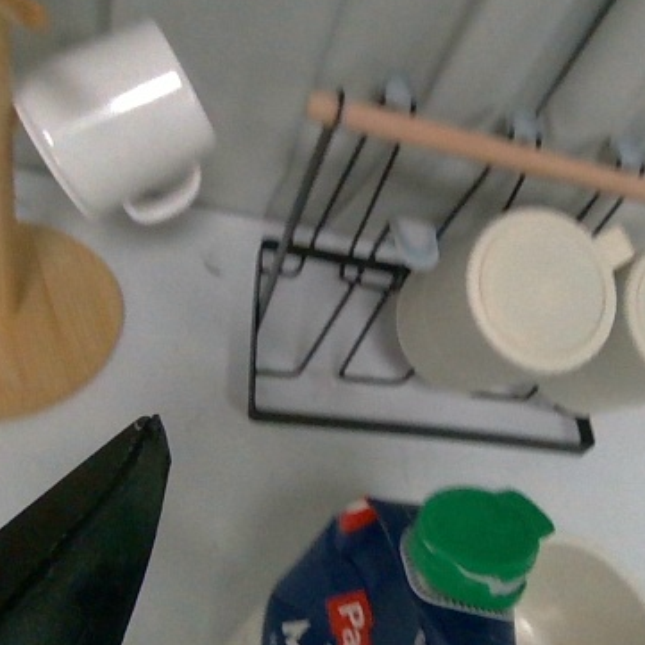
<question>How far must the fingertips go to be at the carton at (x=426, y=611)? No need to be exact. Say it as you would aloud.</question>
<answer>eight centimetres</answer>
